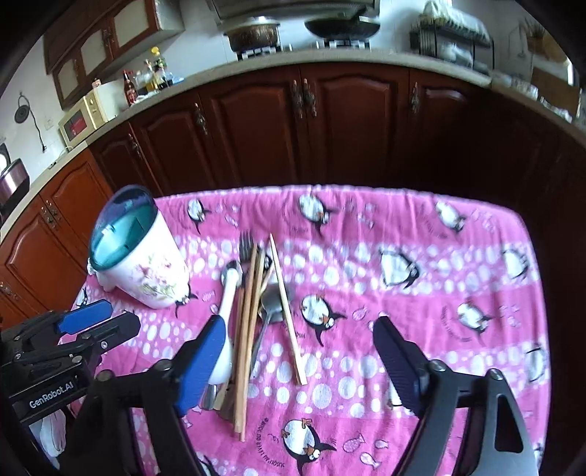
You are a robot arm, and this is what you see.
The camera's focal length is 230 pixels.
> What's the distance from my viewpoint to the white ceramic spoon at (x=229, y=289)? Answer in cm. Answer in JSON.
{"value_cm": 27.1}
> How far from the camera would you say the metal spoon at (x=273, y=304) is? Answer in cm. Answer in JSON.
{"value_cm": 25.1}
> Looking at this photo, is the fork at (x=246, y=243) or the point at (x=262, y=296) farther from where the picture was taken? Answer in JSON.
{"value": "fork at (x=246, y=243)"}
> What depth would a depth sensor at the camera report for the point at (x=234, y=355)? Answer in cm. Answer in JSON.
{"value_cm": 22.0}
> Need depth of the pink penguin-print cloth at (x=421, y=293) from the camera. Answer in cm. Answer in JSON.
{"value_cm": 23.8}
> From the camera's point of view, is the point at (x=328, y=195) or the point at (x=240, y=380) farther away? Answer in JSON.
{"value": "point at (x=328, y=195)"}
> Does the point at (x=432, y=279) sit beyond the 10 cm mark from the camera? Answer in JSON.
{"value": true}
